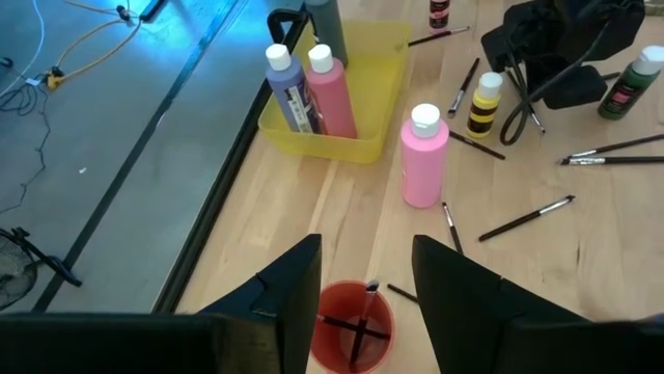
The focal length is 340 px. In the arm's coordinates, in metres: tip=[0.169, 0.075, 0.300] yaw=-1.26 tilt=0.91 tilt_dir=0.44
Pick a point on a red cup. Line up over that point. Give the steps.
Red cup: pixel (342, 300)
Where the gripper would land: (390, 341)
Gap right in the image ≈ -0.044 m
Gap up in the image ≈ 0.042 m
Image right, in the arm's axes = (cos(yaw), sin(yaw)) = (cos(-1.26), sin(-1.26)) = (0.306, -0.952)
Image up, in the arm's axes = (-sin(yaw), cos(yaw)) = (0.952, 0.306)
Move = gap right × image right + gap up × image up = -0.044 × (0.306, -0.952) + 0.042 × (0.952, 0.306) = (0.027, 0.055) m
Goal = tip + move = (0.169, 0.075) + (0.027, 0.055) = (0.196, 0.130) m
Distance to move = √(0.027² + 0.055²) = 0.061 m
Lined up before the move (within 0.02 m)? 0.061 ≥ 0.02, so no
